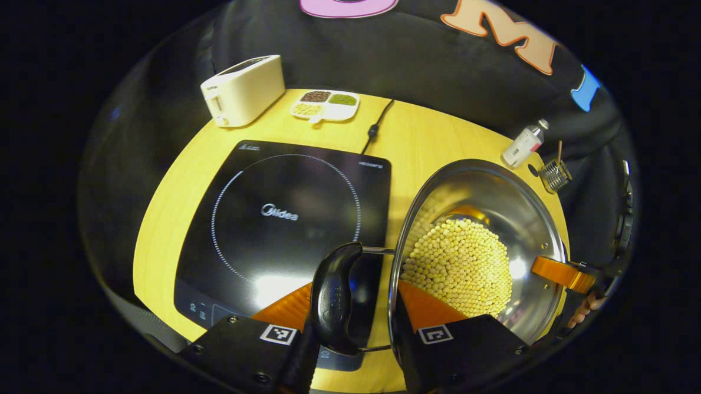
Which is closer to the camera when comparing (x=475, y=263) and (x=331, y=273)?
(x=331, y=273)

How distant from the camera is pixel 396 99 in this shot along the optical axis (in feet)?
1.404

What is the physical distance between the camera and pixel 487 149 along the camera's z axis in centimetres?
35.3

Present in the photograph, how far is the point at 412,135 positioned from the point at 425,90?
0.627 feet

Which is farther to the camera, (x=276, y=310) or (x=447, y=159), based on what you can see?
(x=447, y=159)

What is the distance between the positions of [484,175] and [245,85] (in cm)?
40.2

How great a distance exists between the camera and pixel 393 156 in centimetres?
28.7

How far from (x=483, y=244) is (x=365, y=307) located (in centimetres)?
16.5

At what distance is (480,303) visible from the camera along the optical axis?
0.143m

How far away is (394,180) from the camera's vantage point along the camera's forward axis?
26.0cm

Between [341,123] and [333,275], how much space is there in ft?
1.032

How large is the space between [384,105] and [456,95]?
19.9cm

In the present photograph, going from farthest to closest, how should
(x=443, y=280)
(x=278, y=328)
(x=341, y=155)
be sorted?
(x=341, y=155) > (x=443, y=280) > (x=278, y=328)

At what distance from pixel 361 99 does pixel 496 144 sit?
0.380 m

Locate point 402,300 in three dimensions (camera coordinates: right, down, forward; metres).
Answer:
(0.030, 0.070, 0.094)

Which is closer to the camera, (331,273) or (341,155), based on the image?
(331,273)

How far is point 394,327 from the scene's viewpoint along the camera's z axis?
0.071 meters

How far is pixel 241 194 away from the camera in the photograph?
21.6 cm

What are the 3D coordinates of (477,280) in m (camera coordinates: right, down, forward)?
(0.143, 0.107, 0.159)

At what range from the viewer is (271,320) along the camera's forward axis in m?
0.069

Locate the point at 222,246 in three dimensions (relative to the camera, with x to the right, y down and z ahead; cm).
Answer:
(-15.2, 6.4, 17.8)

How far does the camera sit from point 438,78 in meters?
0.328

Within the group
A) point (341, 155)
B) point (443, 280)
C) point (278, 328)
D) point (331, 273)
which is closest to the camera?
point (278, 328)
